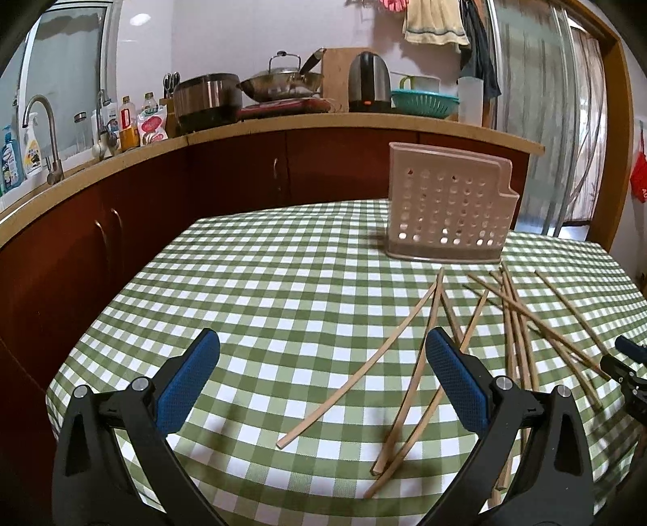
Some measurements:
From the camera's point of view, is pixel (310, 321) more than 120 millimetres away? Yes.
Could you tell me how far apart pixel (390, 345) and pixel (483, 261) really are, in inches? Somewhere around 8.1 inches.
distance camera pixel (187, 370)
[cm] The camera is 7.7 centimetres from pixel (187, 370).
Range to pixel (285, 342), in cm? About 21.7 centimetres from the camera.
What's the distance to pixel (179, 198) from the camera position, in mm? 695 millimetres from the camera.
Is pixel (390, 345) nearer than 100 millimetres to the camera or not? No.
